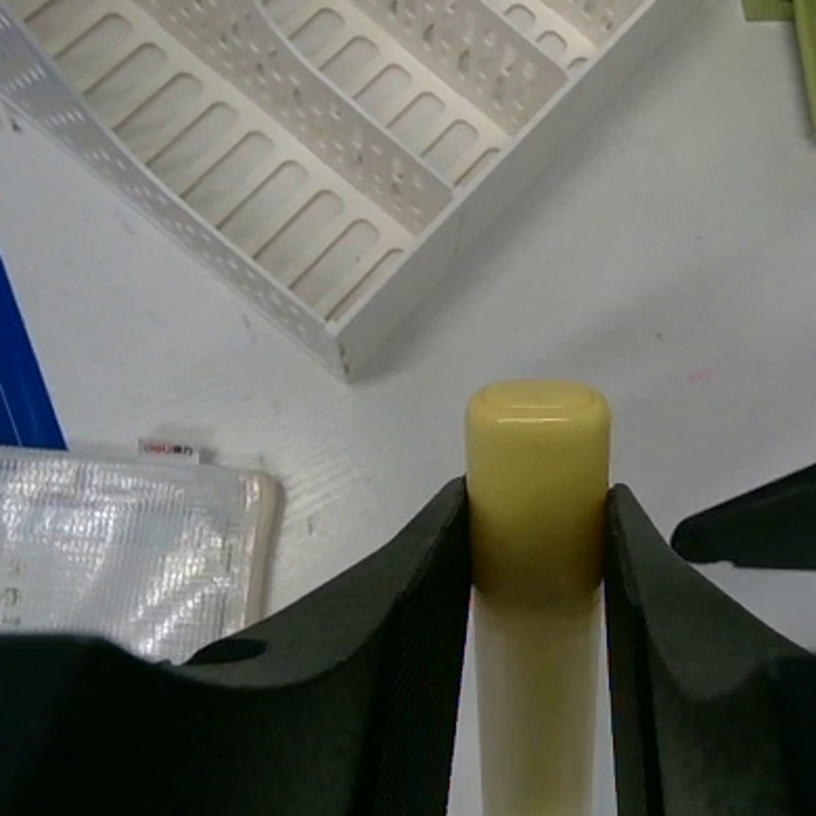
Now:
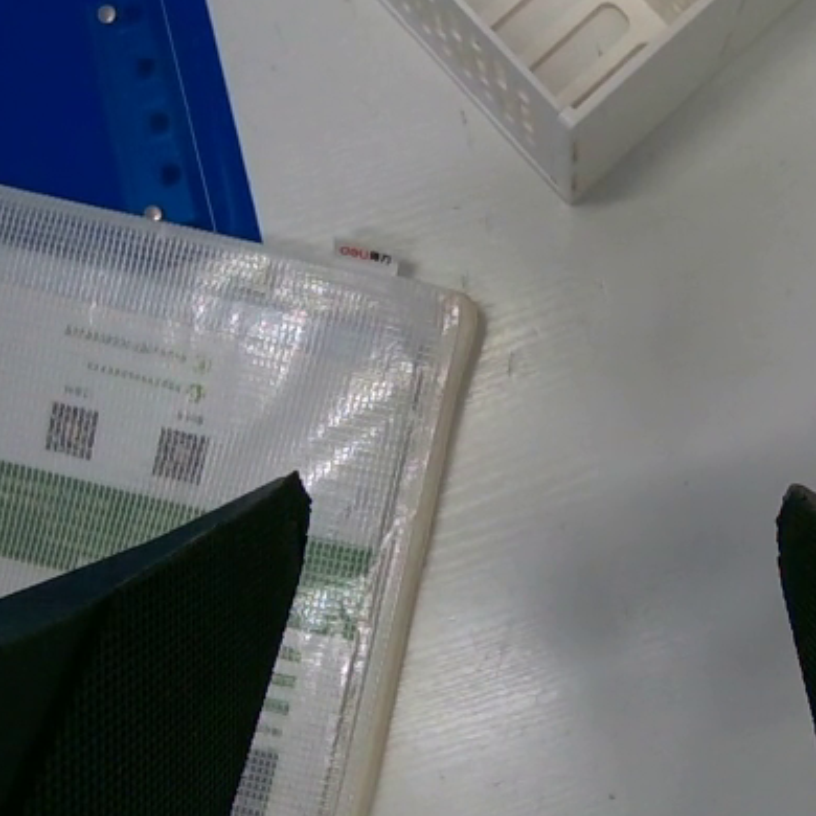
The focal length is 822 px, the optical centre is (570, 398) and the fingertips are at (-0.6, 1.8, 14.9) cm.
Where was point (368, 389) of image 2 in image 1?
[182, 566]
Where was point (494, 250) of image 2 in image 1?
[285, 429]
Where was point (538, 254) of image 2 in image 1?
[324, 428]
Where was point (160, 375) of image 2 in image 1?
out of view
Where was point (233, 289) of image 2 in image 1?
[43, 496]
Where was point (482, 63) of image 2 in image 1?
[255, 285]
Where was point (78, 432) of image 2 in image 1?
out of view
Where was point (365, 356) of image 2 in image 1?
[176, 538]
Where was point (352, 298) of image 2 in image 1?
[160, 488]
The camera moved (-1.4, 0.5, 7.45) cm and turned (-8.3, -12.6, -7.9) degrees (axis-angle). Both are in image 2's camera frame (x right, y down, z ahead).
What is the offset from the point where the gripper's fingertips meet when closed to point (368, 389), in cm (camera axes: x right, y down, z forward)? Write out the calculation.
Same point in image 1: (182, 566)
Lens distortion: small, but there's too little parallax to triangulate reliably
Estimated depth ≈ 32.3 cm
Right of the camera = (x − centre x) × depth / focal length = (368 − 570) × 32.3 / 822 = -7.9 cm
Down from the camera = (y − centre y) × depth / focal length = (389 − 398) × 32.3 / 822 = -0.4 cm
Offset = (right, down, depth) − fingertips = (-7.9, -0.4, 32.3) − (-0.6, 1.8, 14.9) = (-7.3, -2.2, 17.4) cm
If I closed now, would that point be between the fingertips? no
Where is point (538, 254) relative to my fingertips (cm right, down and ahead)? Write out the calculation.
Same point in image 1: (324, 428)
Lens distortion: small
Without the rotation = (324, 428) rotated by (8.3, 12.6, 7.9) degrees = (517, 289)
Disparity in y = 289 − 254 = 35 px
Pixels from centre = 289 − 398 = -109 px
Depth = (focal length × move down − pixels from centre × move ahead) / disparity = (822 × 0.5 − (-109) × 7.45) / 35 = (411 − (-812.05)) / 35 = 1223.05 / 35 = 34.9 cm
Right of the camera = (x − centre x) × depth / focal length = (538 − 570) × 34.9 / 822 = -1.4 cm
Down from the camera = (y − centre y) × depth / focal length = (254 − 398) × 34.9 / 822 = -6.1 cm
Offset = (right, down, depth) − fingertips = (-1.4, -6.1, 34.9) − (-0.6, 1.8, 14.9) = (-0.8, -7.9, 20.0) cm
If I closed now, would that point be between the fingertips? no
